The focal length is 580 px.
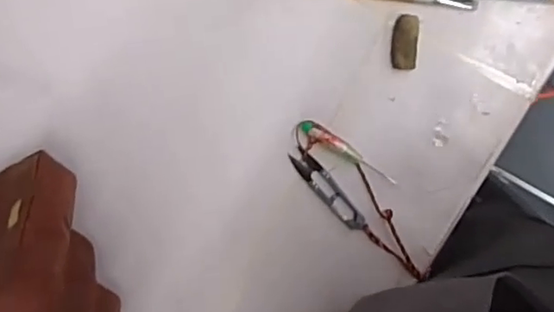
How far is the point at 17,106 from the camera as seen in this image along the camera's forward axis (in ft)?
2.099

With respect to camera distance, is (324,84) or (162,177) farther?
(162,177)

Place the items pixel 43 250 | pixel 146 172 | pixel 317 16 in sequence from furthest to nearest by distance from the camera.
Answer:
1. pixel 146 172
2. pixel 317 16
3. pixel 43 250

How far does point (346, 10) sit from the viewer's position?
1.861 ft

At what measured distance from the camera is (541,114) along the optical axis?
1239mm

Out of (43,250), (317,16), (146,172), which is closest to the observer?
(43,250)

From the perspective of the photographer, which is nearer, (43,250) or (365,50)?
(43,250)

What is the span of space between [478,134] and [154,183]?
0.348 meters

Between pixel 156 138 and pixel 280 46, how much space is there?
0.172 m

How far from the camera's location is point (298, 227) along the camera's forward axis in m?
0.609

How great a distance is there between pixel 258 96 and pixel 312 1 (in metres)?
0.111

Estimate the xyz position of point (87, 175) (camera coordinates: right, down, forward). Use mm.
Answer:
(-213, 22, 650)

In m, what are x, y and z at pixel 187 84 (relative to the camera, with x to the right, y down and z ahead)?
(-0.095, -0.077, 0.618)

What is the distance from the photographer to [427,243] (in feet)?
1.943

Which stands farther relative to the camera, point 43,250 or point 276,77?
point 276,77

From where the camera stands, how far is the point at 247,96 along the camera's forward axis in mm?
605

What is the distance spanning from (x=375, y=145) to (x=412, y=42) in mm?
108

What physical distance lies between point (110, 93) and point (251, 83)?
0.158m

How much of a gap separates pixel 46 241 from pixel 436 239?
1.229 feet

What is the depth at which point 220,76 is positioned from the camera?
1.998 feet

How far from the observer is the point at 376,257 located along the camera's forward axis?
597 mm

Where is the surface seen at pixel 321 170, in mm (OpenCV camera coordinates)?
(46, 15, 602)

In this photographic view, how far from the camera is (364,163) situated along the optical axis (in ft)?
1.945
